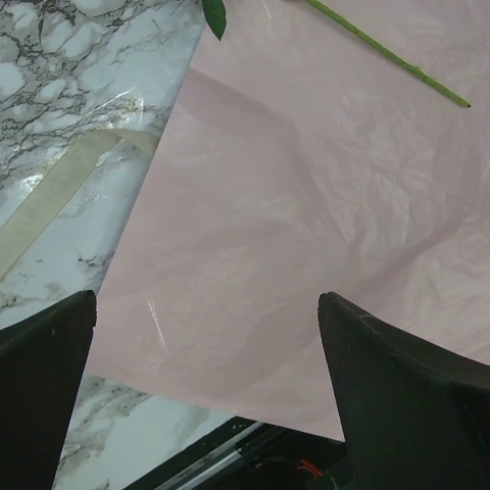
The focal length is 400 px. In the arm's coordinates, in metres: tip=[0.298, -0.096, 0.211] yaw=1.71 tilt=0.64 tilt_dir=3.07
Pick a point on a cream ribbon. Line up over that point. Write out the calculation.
Cream ribbon: pixel (63, 179)
Going straight down, the gripper lands at: (179, 215)
Gap right in the picture: about -0.090 m
Gap up in the picture: about 0.032 m
Picture right, in the arm's axes = (cos(yaw), sin(yaw)) = (cos(1.71), sin(1.71)) = (-0.139, 0.990)
Picture up, in the arm's axes = (-sin(yaw), cos(yaw)) = (-0.990, -0.139)
Move = gap right * picture right + gap up * picture up = -0.090 * (-0.139, 0.990) + 0.032 * (-0.990, -0.139) = (-0.019, -0.094) m
Goal = tip + move = (0.298, -0.096) + (-0.019, -0.094) = (0.279, -0.190) m
Length of the move = sqrt((-0.019)^2 + (-0.094)^2) = 0.096 m
Already lined up (within 0.02 m)? 0.096 >= 0.02, so no
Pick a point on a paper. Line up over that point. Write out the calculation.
Paper: pixel (313, 173)
Going straight down, the gripper lands at: (179, 215)
Gap right in the picture: about 0.116 m
Gap up in the picture: about 0.033 m
Picture right, in the arm's axes = (cos(yaw), sin(yaw)) = (cos(1.71), sin(1.71)) = (-0.139, 0.990)
Picture up, in the arm's axes = (-sin(yaw), cos(yaw)) = (-0.990, -0.139)
Move = gap right * picture right + gap up * picture up = 0.116 * (-0.139, 0.990) + 0.033 * (-0.990, -0.139) = (-0.049, 0.110) m
Goal = tip + move = (0.298, -0.096) + (-0.049, 0.110) = (0.249, 0.014) m
Length of the move = sqrt((-0.049)^2 + 0.110^2) = 0.120 m
Already lined up (within 0.02 m)? 0.120 >= 0.02, so no
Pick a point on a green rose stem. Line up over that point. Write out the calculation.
Green rose stem: pixel (358, 35)
Going straight down, the gripper lands at: (179, 215)
Gap right in the picture: about 0.145 m
Gap up in the picture: about 0.141 m
Picture right, in the arm's axes = (cos(yaw), sin(yaw)) = (cos(1.71), sin(1.71)) = (-0.139, 0.990)
Picture up, in the arm's axes = (-sin(yaw), cos(yaw)) = (-0.990, -0.139)
Move = gap right * picture right + gap up * picture up = 0.145 * (-0.139, 0.990) + 0.141 * (-0.990, -0.139) = (-0.160, 0.124) m
Goal = tip + move = (0.298, -0.096) + (-0.160, 0.124) = (0.138, 0.028) m
Length of the move = sqrt((-0.160)^2 + 0.124^2) = 0.202 m
Already lined up (within 0.02 m)? 0.202 >= 0.02, so no
